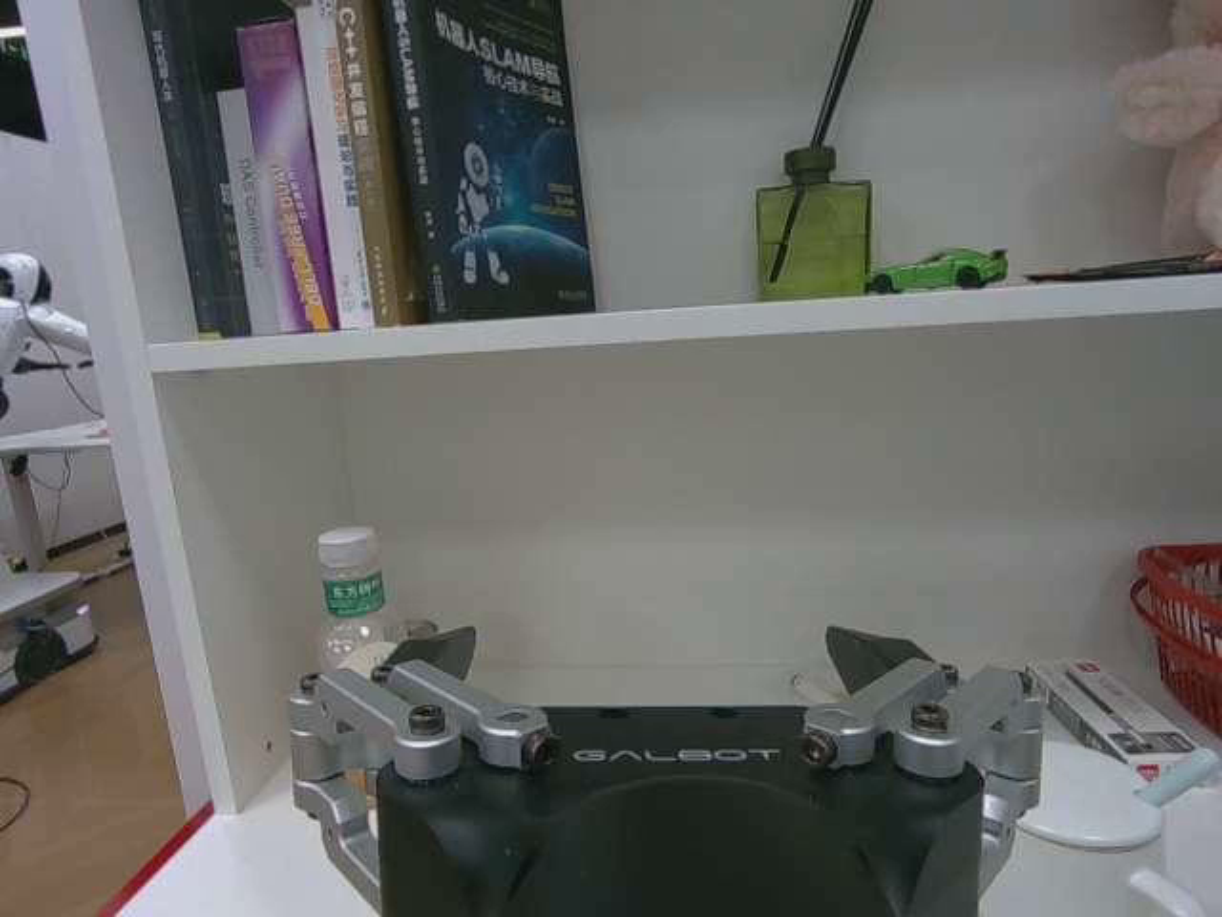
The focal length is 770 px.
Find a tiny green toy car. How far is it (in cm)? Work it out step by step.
Pixel: (965, 268)
Edges: (876, 274), (1007, 265)
Apparent size = sqrt((1007 - 876)**2 + (274 - 265)**2) = 131 px
Physical size ~ 7.6 cm
Distance = focal length * physical size / apparent size = 770 * 7.6 / 131 = 44.7 cm
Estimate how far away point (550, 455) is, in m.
0.724
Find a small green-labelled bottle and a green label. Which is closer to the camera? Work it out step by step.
Small green-labelled bottle: pixel (825, 256), depth ~ 62.3 cm
Green label: pixel (350, 597), depth ~ 53.6 cm
Comparison: 53.6 < 62.3
Answer: green label
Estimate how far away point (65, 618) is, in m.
2.538
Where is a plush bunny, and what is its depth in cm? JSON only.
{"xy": [1169, 94], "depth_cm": 50.7}
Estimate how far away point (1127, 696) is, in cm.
61.2
